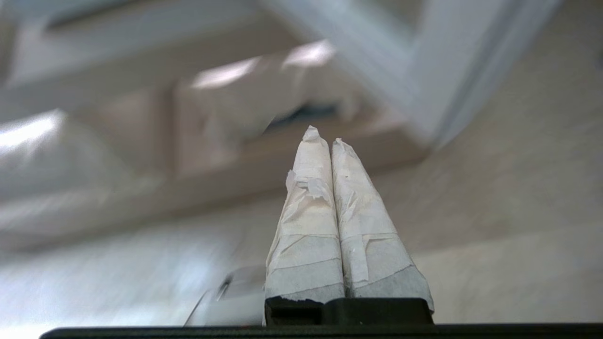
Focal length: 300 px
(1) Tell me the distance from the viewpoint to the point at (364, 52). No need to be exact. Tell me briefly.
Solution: The point at (364, 52) sits about 31cm away.
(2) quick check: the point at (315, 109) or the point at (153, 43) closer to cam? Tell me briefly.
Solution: The point at (153, 43), I think.
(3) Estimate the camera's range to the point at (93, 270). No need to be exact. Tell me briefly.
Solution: I'd say 130cm.
